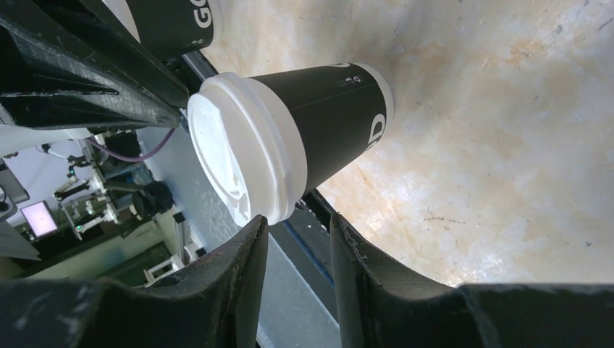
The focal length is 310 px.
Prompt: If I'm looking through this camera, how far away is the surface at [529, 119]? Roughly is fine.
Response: Approximately 0.16 m.

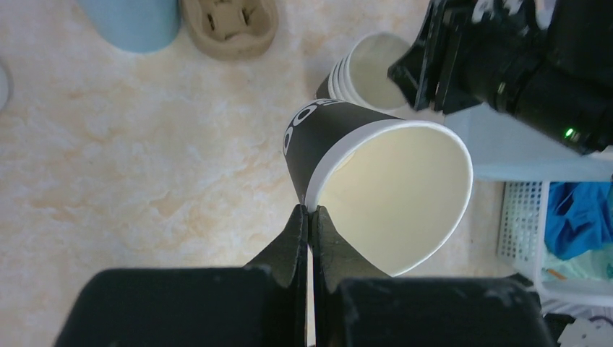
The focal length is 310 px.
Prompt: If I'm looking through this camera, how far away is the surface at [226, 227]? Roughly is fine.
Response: Approximately 0.43 m.

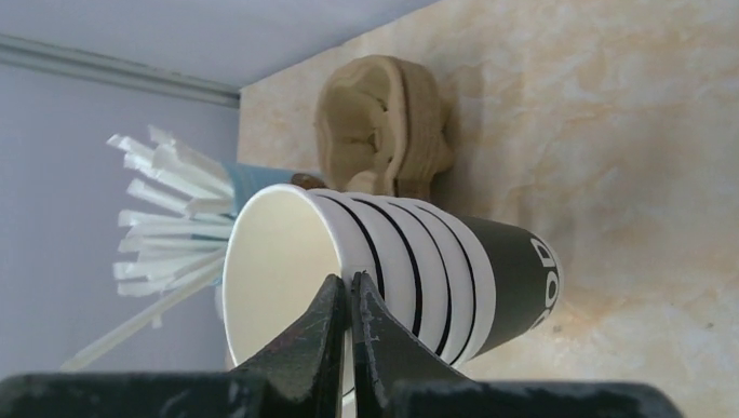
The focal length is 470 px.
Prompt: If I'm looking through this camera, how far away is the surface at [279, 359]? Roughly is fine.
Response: Approximately 0.08 m.

